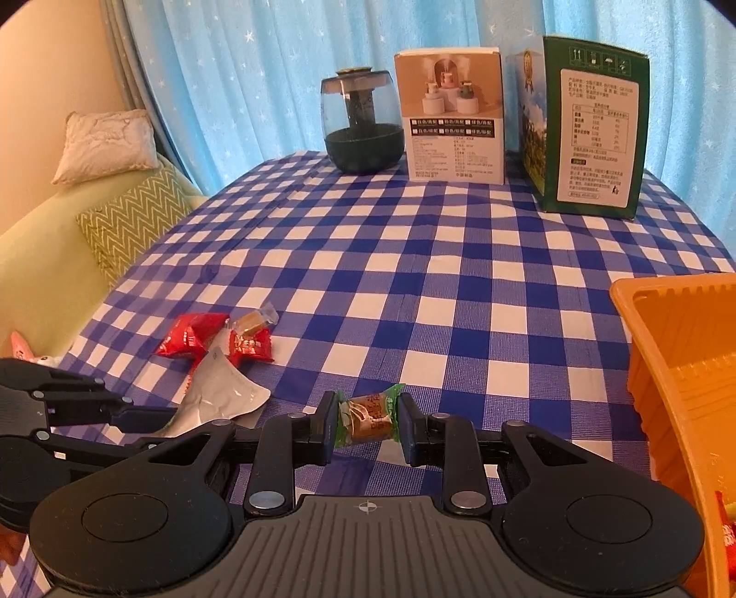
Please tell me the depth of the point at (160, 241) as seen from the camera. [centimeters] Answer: 45.6 cm
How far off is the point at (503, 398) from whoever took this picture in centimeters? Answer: 19.6 cm
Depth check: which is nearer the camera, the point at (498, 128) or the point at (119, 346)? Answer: the point at (119, 346)
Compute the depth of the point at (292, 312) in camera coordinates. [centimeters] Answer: 28.7 cm
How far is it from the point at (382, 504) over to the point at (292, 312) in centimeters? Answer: 24.2 cm
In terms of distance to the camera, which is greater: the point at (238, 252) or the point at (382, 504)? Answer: the point at (238, 252)
